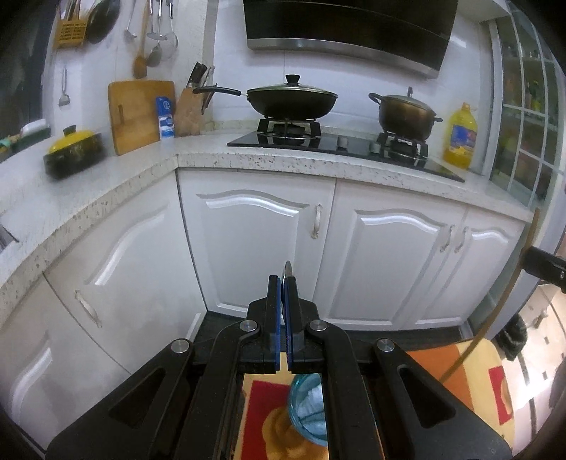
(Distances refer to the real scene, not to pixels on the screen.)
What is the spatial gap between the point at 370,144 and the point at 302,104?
245mm

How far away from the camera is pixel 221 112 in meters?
0.98

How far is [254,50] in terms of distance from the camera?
0.78 meters

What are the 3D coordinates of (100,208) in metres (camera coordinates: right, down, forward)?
(-0.320, -0.041, 0.291)

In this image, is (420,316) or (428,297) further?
(420,316)

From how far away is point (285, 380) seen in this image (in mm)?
308

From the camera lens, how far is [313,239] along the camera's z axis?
2.074ft

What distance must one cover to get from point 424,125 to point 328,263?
2.028 ft

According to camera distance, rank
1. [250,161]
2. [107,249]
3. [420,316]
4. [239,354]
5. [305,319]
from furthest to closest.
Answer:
[420,316] → [250,161] → [107,249] → [305,319] → [239,354]

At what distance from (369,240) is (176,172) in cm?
60.2

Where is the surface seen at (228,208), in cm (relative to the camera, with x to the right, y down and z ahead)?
(-14.9, -6.6, 61.7)

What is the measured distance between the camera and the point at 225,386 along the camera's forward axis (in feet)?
0.17

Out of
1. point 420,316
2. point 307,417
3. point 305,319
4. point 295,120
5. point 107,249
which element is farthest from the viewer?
point 420,316

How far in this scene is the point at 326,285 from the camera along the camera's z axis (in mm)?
729

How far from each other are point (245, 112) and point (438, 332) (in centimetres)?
152.4

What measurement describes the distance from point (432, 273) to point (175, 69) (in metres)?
1.40

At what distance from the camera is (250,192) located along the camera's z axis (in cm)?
58.0

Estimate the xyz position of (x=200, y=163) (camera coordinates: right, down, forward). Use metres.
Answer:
(-0.210, -0.179, 0.529)

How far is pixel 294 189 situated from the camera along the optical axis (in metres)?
0.56

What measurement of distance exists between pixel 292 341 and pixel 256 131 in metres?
0.89

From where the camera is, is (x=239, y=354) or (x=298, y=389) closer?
(x=239, y=354)

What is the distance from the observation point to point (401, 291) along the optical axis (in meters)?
0.70
